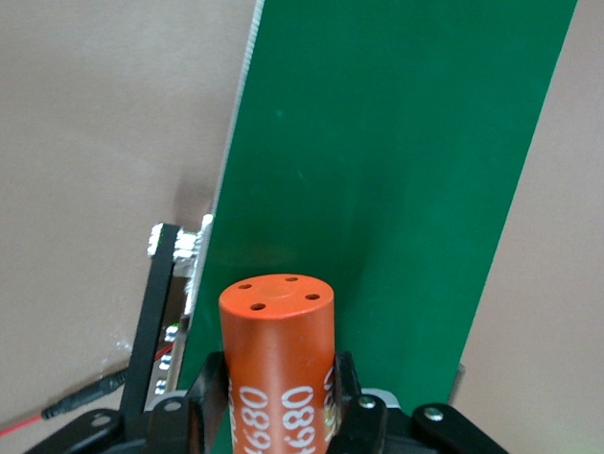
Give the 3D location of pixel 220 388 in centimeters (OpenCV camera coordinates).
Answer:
(-3.2, 6.3, 14.4)

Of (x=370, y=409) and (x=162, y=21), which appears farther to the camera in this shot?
(x=162, y=21)

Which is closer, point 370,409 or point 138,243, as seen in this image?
point 370,409

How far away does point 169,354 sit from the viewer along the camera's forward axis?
18.5 centimetres

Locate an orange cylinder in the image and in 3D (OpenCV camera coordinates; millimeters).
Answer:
(278, 352), at (-8, 42, 122)

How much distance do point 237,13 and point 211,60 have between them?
3.1cm

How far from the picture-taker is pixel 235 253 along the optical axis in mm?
168

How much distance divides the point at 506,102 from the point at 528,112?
14mm

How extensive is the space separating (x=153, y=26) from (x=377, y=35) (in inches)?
4.97

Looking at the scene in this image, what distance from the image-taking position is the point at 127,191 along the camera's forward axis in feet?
0.717

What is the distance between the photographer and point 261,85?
158mm

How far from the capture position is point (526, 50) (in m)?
0.178

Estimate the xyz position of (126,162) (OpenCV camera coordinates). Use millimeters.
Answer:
(-102, -37, 216)

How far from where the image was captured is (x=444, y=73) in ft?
0.566

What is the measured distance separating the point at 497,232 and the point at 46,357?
0.891ft

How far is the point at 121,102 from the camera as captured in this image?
21.0cm

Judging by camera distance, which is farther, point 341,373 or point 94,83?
point 94,83

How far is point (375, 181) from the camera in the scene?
17.5 cm
